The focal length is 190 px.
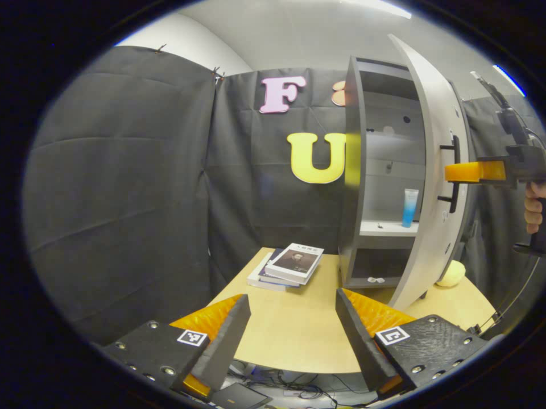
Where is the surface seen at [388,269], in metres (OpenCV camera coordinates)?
(0.429, 0.282, 0.543)

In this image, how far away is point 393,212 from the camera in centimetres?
67.5

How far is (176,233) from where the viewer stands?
2.778 ft

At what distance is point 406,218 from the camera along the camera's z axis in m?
0.475

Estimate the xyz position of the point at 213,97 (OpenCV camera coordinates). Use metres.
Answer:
(-0.425, -0.818, 0.988)

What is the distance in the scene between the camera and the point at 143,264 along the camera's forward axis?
665 millimetres

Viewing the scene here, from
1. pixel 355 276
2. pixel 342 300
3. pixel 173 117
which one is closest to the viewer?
pixel 342 300

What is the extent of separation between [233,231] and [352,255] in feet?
2.516

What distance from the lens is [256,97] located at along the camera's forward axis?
0.986 metres

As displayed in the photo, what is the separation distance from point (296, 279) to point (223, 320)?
0.588 meters

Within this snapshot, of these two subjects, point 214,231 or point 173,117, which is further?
point 214,231

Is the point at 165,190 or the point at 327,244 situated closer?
the point at 165,190

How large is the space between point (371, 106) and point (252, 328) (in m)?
1.121

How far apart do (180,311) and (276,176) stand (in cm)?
107.2

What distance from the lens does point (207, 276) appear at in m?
0.991

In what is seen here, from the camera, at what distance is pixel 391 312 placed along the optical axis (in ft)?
0.272

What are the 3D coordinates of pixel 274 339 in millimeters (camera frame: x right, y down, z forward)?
(-10, 467, 405)

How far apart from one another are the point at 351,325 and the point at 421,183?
853 millimetres

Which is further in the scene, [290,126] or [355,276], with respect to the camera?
[290,126]

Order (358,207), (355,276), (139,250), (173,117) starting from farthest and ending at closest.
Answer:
(173,117) > (139,250) > (355,276) > (358,207)

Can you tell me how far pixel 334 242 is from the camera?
0.985m

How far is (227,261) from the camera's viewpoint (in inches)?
43.80

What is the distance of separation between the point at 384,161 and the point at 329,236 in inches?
22.00
